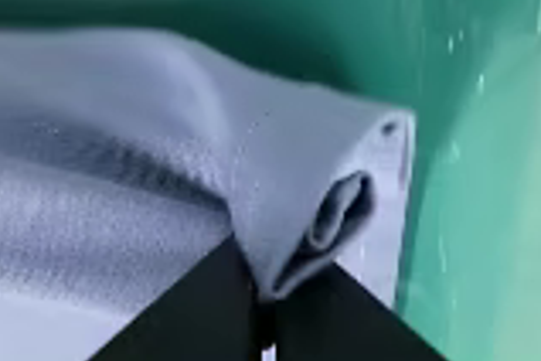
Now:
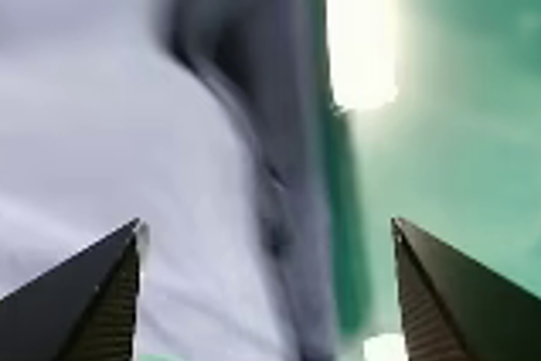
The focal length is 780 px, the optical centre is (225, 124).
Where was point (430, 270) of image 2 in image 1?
on the gripper
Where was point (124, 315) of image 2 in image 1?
on the gripper
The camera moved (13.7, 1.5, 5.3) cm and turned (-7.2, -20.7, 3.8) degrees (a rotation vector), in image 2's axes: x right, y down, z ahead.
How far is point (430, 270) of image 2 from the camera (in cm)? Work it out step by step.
In image 1: it moves with the camera, so can't triangulate
Estimated depth: about 13.7 cm
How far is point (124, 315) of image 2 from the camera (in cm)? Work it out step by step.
In image 1: it moves with the camera, so can't triangulate
Estimated depth: about 15.1 cm
